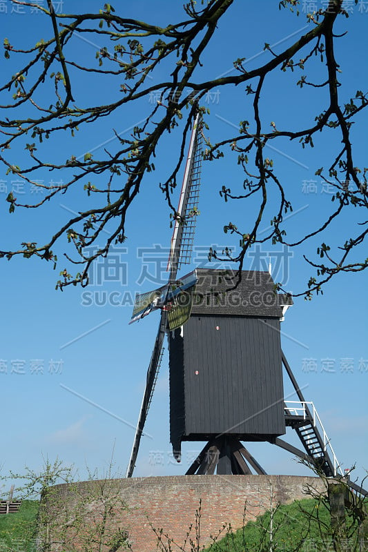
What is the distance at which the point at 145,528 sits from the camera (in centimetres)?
1900

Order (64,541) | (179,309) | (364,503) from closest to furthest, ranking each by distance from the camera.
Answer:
(364,503) → (64,541) → (179,309)

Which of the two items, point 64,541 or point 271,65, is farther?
point 64,541

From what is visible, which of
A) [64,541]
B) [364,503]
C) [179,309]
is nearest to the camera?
[364,503]

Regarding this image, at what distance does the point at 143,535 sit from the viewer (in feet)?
62.2

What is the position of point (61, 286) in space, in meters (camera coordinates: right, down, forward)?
(-0.99, 0.09, 5.70)

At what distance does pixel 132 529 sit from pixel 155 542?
69 centimetres

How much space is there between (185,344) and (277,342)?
295 centimetres

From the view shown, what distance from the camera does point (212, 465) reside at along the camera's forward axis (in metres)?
21.1

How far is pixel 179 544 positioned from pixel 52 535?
3.37 metres

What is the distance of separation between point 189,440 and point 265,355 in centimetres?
354

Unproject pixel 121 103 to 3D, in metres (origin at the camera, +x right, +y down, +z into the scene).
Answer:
(-0.48, -1.33, 5.46)

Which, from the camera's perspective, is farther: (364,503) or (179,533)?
(179,533)

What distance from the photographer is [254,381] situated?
70.8 ft

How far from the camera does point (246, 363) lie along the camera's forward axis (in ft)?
71.1

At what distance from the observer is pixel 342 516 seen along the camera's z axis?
608 cm

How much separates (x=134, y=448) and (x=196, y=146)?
34.2ft

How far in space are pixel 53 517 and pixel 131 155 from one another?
51.8 ft

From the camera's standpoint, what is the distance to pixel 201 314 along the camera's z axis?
21.8 m

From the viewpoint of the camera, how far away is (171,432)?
22.9m

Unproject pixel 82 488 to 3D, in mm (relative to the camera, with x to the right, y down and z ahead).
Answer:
(-2898, 6062, 20266)

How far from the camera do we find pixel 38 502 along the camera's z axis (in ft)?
64.7

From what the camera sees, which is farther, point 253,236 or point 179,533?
point 179,533
